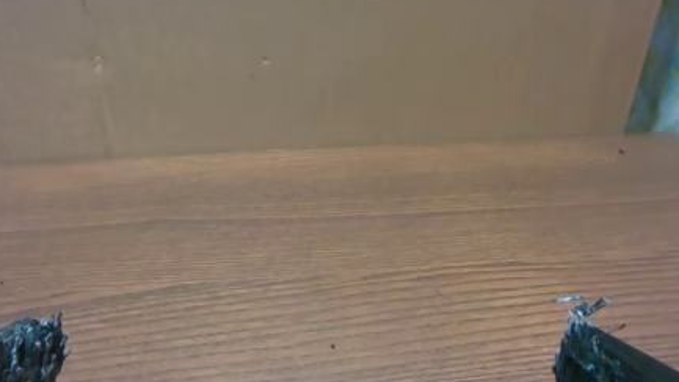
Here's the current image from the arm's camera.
### The point at <501, 374> and the point at <587, 302>: which one is nearer to the camera? Tell me briefly.
The point at <501, 374>, it seems.

### How far from the point at <123, 183> is the point at <549, 121>? Tell me briefly.
Around 532 millimeters.

### The point at <115, 140> to the point at <501, 374>, how far? Answer in a sentence.
It comes to 494 millimeters.

### camera to the point at <306, 162> distance pls
Tell me briefly.
Roughly 602 millimeters from the viewpoint.

### Does the camera see the point at <568, 99> from a shorter distance than the point at <123, 183>?
Nope.

### How far off is the point at <549, 121> from whoever took this picture? Tell me briefly.
Estimated at 671 millimeters.

### Now find how far the point at <306, 162> is from the point at <587, 302>. Tell me briefly.
~329 millimeters

### Depth to the point at <115, 140>, please. Tell me briefly.
Close to 600 millimeters.

